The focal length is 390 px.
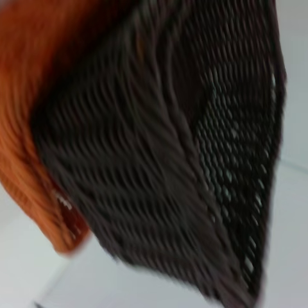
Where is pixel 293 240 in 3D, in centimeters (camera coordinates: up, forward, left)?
(-13.0, 58.4, -21.0)

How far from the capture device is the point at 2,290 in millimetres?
422

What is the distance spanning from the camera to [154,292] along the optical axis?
0.609 meters

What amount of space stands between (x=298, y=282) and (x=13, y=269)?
1.264 ft

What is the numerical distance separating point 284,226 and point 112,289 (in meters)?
0.279

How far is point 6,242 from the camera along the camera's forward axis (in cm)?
38.7

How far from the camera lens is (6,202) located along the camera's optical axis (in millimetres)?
360

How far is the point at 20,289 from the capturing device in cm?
45.5

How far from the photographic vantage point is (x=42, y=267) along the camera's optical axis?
1.576 feet

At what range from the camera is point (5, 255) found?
1.304 ft

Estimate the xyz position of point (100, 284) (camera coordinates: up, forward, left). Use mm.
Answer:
(-197, 591, 81)

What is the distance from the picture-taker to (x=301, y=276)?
1.835ft

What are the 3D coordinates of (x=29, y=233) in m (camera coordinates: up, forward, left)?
(-0.085, 0.421, 0.133)

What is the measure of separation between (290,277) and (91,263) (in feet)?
0.956

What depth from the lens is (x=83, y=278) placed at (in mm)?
583
